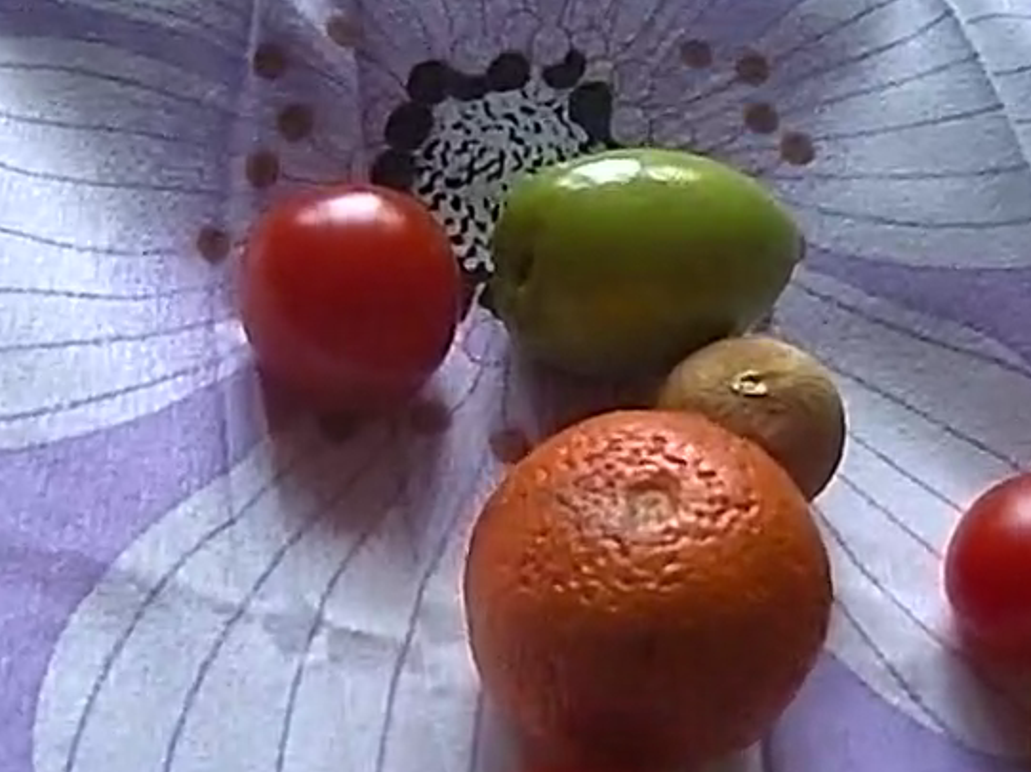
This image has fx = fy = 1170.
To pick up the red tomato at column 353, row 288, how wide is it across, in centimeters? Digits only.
3.1
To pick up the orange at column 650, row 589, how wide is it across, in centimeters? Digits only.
4.0
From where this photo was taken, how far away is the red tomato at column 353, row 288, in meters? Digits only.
0.149
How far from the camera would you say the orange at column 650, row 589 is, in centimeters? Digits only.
11.8
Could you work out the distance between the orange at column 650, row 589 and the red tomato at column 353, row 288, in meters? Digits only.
0.061
